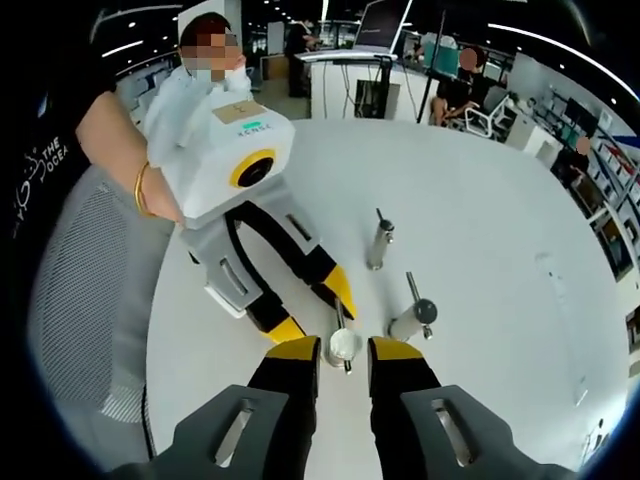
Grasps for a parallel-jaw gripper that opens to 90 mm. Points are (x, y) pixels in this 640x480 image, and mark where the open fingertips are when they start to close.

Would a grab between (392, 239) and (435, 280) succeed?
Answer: No

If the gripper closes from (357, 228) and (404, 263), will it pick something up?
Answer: Yes

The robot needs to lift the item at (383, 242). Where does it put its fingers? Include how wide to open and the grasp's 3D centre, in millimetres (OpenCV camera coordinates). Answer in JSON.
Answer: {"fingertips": [[356, 231], [404, 261]], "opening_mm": 54, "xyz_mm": [44, 2, 196]}

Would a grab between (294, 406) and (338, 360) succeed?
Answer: No

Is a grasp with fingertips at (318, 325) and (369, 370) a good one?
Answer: Yes

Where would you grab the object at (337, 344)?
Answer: [[317, 336], [367, 363]]

